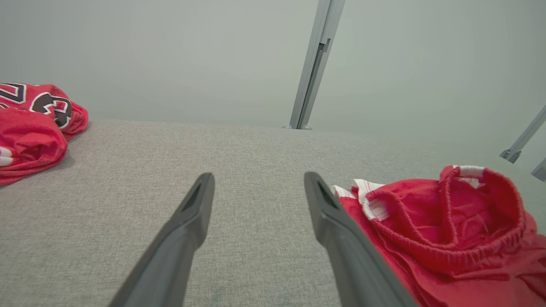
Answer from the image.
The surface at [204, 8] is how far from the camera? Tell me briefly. The surface at [204, 8] appears at a camera distance of 510 millimeters.
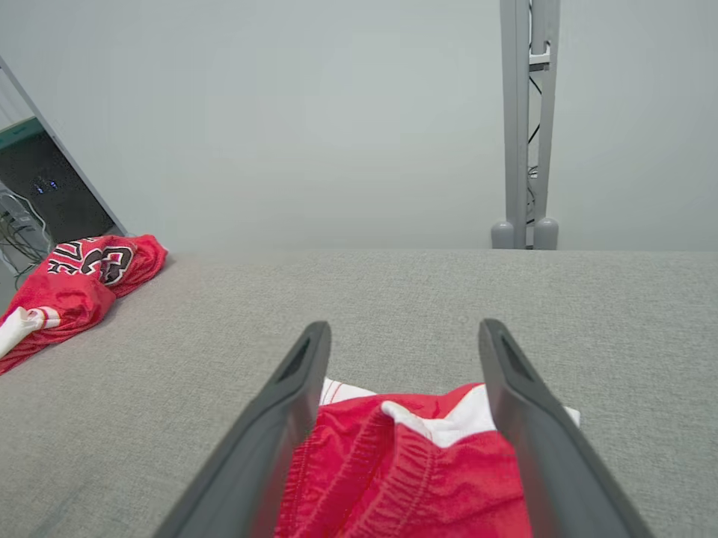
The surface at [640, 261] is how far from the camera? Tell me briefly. The surface at [640, 261] appears at a camera distance of 312 millimeters.
